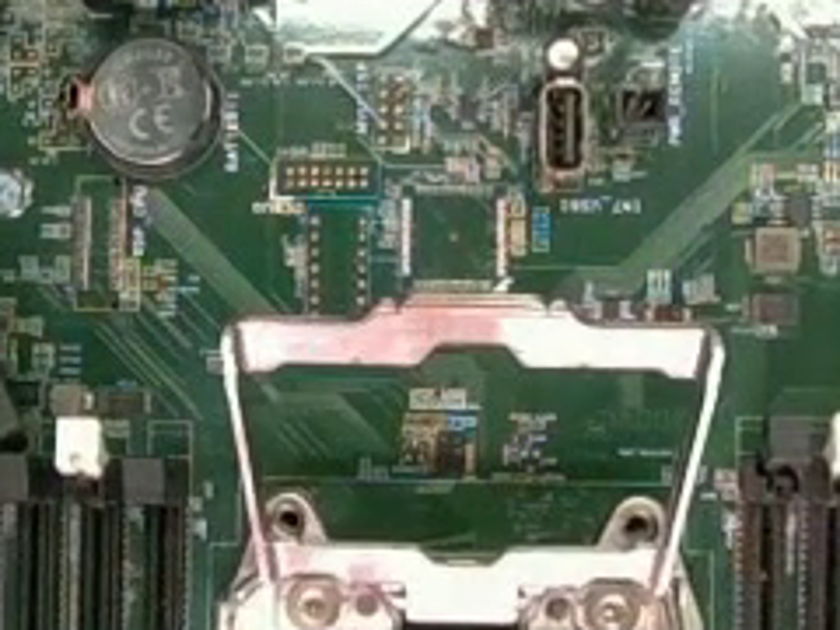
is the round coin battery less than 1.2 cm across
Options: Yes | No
No
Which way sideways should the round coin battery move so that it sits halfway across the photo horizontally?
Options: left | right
right
